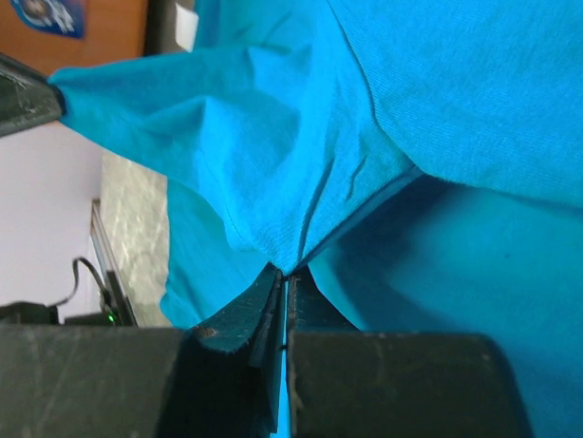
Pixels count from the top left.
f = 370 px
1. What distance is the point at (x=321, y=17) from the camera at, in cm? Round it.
About 14cm from the camera.
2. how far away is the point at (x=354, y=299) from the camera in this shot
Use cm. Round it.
Roughly 14cm.
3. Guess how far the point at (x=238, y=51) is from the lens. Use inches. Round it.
Around 8in.
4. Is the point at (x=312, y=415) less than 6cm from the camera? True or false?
True
